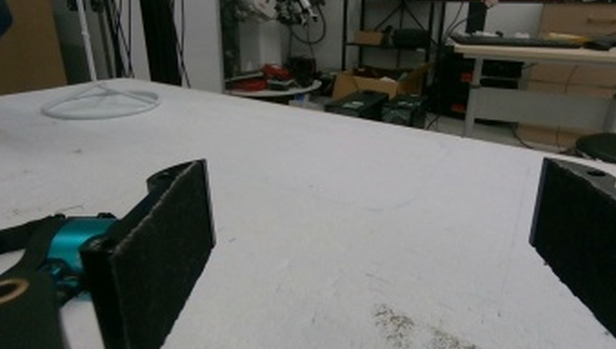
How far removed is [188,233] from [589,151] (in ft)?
4.062

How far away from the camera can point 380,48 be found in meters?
3.095

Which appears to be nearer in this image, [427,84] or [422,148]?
[422,148]

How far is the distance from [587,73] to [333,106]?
152.4 cm

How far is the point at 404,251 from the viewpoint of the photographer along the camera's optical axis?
229mm

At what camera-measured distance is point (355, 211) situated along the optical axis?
0.272 meters

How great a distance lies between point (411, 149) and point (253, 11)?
2706 mm

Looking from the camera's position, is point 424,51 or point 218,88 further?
point 424,51

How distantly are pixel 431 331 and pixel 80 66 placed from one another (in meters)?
2.362

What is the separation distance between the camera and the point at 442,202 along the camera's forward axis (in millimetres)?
284

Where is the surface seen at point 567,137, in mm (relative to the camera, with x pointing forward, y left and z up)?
(2265, -1559, 223)

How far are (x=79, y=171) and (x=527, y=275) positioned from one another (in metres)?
0.336

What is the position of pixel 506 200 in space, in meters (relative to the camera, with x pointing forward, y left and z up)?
(0.286, -0.148, -0.020)

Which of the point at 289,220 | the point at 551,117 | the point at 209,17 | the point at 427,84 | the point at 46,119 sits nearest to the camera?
the point at 289,220

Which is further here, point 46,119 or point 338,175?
point 46,119

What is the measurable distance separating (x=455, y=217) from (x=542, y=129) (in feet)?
8.537

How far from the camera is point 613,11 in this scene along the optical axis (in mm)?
1909

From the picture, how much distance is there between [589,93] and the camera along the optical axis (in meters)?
2.111

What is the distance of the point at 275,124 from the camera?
45.8cm

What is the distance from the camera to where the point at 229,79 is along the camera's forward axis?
3014mm

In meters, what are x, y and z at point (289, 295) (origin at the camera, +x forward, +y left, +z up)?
(0.197, 0.009, -0.060)

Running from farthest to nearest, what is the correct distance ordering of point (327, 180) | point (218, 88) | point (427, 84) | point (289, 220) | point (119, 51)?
point (427, 84) > point (218, 88) > point (119, 51) > point (327, 180) > point (289, 220)

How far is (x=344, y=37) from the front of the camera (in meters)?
3.157
